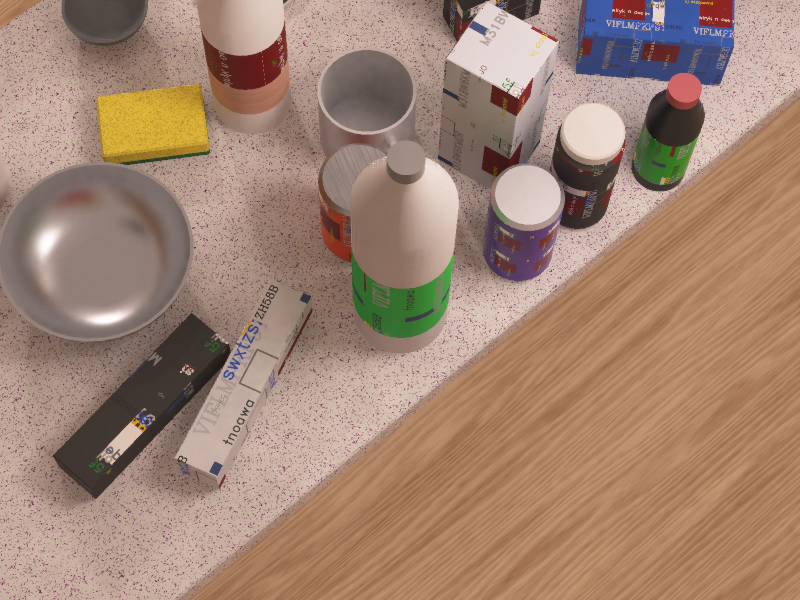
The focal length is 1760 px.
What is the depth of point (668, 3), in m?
1.684
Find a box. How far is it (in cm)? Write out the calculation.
Position in the image: (143, 405)
Edges: (73, 478), (213, 331)
Apparent size = √((213 − 73)² + (478 − 331)²) = 203 px
Physical size ≈ 18.0 cm
Depth = focal length × physical size ÷ apparent size = 1760 × 18.0 ÷ 203 = 156.1 cm
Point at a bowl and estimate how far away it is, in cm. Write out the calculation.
Position in the image: (95, 252)
Edges: (96, 162), (96, 342)
Apparent size = 342 − 162 = 180 px
Physical size ≈ 17.2 cm
Depth = focal length × physical size ÷ apparent size = 1760 × 17.2 ÷ 180 = 168.2 cm
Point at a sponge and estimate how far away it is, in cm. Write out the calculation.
Position in the image: (153, 125)
Edges: (100, 132), (205, 119)
Apparent size = √((205 − 100)² + (132 − 119)²) = 106 px
Physical size ≈ 10.1 cm
Depth = focal length × physical size ÷ apparent size = 1760 × 10.1 ÷ 106 = 167.7 cm
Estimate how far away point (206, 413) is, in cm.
155.9
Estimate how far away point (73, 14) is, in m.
1.739
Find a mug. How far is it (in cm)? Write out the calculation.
Position in the image: (366, 100)
Edges: (318, 103), (415, 97)
Apparent size = √((415 − 318)² + (103 − 97)²) = 97 px
Physical size ≈ 9.2 cm
Depth = focal length × physical size ÷ apparent size = 1760 × 9.2 ÷ 97 = 166.9 cm
